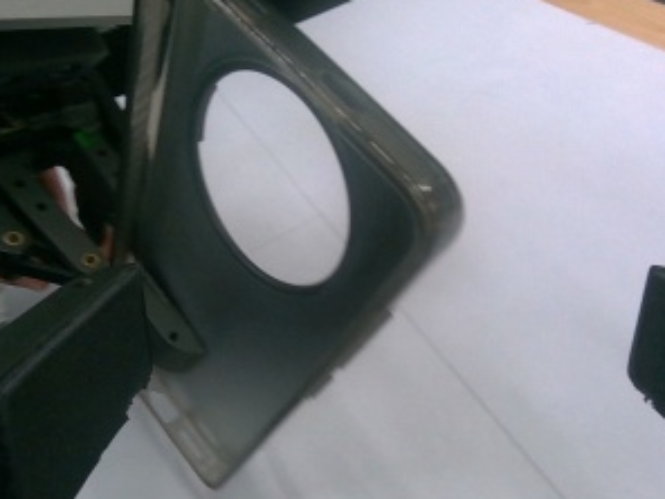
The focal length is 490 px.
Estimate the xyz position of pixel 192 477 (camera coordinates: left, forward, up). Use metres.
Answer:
(0.065, 0.227, -0.106)

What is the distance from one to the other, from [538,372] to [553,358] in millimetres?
11

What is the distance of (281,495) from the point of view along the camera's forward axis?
0.213m

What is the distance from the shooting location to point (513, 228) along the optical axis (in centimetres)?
28.8

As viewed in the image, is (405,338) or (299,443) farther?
(405,338)

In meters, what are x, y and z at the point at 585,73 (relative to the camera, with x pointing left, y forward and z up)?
(-0.194, 0.371, 0.136)

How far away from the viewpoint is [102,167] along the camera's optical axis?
0.180 m

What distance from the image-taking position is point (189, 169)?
135 millimetres

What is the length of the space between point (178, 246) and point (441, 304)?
0.156 meters

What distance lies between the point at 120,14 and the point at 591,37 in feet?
1.274

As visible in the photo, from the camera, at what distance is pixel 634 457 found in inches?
7.82

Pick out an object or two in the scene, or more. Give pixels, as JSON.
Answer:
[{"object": "case", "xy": [385, 243]}]

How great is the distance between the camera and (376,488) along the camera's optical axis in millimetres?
208

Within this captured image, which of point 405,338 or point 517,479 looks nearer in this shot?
point 517,479

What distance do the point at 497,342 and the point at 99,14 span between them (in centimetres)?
21.4

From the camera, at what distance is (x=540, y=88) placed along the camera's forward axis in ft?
1.204

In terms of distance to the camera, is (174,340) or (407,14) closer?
(174,340)

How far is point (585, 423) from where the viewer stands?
211mm
